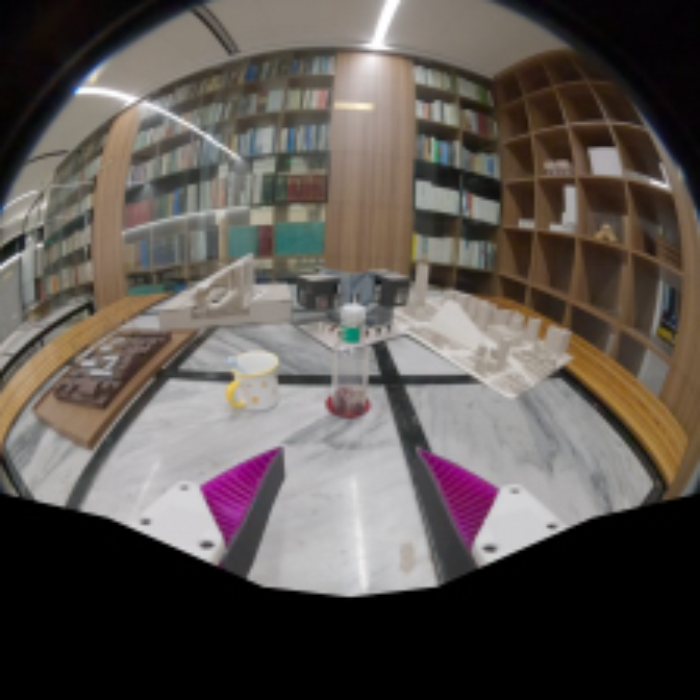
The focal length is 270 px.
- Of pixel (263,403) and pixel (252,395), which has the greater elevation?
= pixel (252,395)
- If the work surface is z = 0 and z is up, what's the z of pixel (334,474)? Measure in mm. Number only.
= 0
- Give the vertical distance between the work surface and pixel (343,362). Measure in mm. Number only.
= 119
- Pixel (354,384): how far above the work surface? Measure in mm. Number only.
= 78
